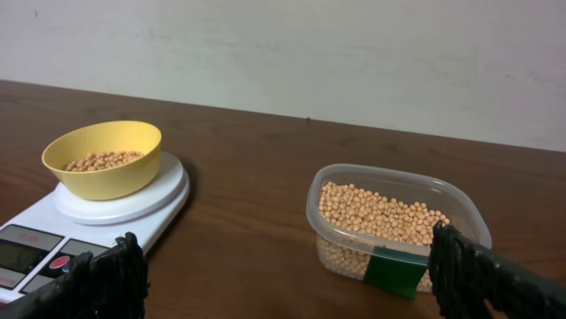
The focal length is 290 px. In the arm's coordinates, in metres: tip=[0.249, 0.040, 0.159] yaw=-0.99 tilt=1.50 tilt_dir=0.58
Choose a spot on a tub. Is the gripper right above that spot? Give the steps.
Tub: pixel (329, 232)
Where the gripper would land: below the image
Offset right in the image ~ 0.045 m
Offset up in the image ~ 0.118 m
Image right, in the arm's axes = (cos(yaw), sin(yaw)) = (cos(-0.99), sin(-0.99)) = (0.549, -0.836)
Image up, in the arm's axes = (-sin(yaw), cos(yaw)) = (0.836, 0.549)
Move = offset right * image right + offset up * image up = 0.045 * (0.549, -0.836) + 0.118 * (0.836, 0.549) = (0.123, 0.027) m
New position = tip + move = (0.249, 0.040) + (0.123, 0.027) = (0.372, 0.067) m
Length of the move = sqrt(0.123**2 + 0.027**2) = 0.126 m
Lined up (within 0.02 m)? 0.126 >= 0.02, so no
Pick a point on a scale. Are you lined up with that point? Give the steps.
Scale: pixel (133, 212)
Where the gripper would land: below the image
Offset right in the image ~ -0.149 m
Offset up in the image ~ 0.168 m
Image right, in the arm's axes = (cos(yaw), sin(yaw)) = (cos(-0.99), sin(-0.99)) = (0.549, -0.836)
Image up, in the arm's axes = (-sin(yaw), cos(yaw)) = (0.836, 0.549)
Move = offset right * image right + offset up * image up = -0.149 * (0.549, -0.836) + 0.168 * (0.836, 0.549) = (0.059, 0.217) m
New position = tip + move = (0.249, 0.040) + (0.059, 0.217) = (0.308, 0.257) m
Length of the move = sqrt(0.059**2 + 0.217**2) = 0.225 m
Lined up (within 0.02 m)? 0.225 >= 0.02, so no
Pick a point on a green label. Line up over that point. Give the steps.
Green label: pixel (394, 272)
Where the gripper would land: below the image
Offset right in the image ~ 0.106 m
Offset up in the image ~ 0.106 m
Image right, in the arm's axes = (cos(yaw), sin(yaw)) = (cos(-0.99), sin(-0.99)) = (0.549, -0.836)
Image up, in the arm's axes = (-sin(yaw), cos(yaw)) = (0.836, 0.549)
Move = offset right * image right + offset up * image up = 0.106 * (0.549, -0.836) + 0.106 * (0.836, 0.549) = (0.147, -0.030) m
New position = tip + move = (0.249, 0.040) + (0.147, -0.030) = (0.396, 0.010) m
Length of the move = sqrt(0.147**2 + (-0.030)**2) = 0.150 m
Lined up to begin with (within 0.02 m)? 0.150 >= 0.02, so no
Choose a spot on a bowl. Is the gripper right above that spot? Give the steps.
Bowl: pixel (106, 182)
Where the gripper would land: below the image
Offset right in the image ~ -0.170 m
Offset up in the image ~ 0.170 m
Image right, in the arm's axes = (cos(yaw), sin(yaw)) = (cos(-0.99), sin(-0.99)) = (0.549, -0.836)
Image up, in the arm's axes = (-sin(yaw), cos(yaw)) = (0.836, 0.549)
Move = offset right * image right + offset up * image up = -0.170 * (0.549, -0.836) + 0.170 * (0.836, 0.549) = (0.049, 0.235) m
New position = tip + move = (0.249, 0.040) + (0.049, 0.235) = (0.298, 0.275) m
Length of the move = sqrt(0.049**2 + 0.235**2) = 0.240 m
Lined up (within 0.02 m)? 0.240 >= 0.02, so no
